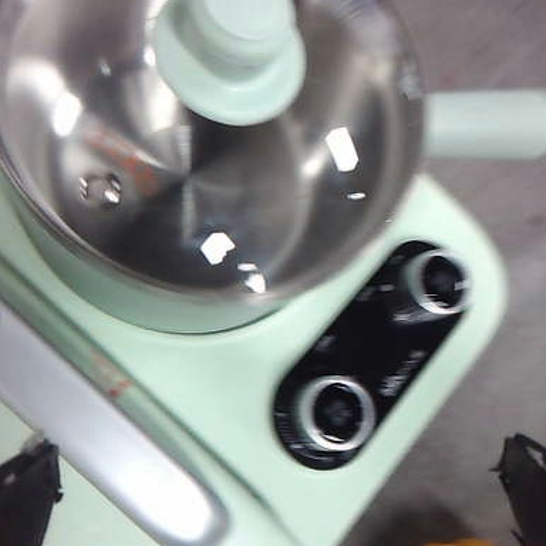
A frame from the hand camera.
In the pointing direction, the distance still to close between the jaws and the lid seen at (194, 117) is 0.115 m.
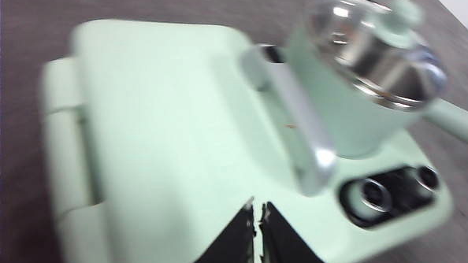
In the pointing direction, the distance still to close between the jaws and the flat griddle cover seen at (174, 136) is 0.140 m.
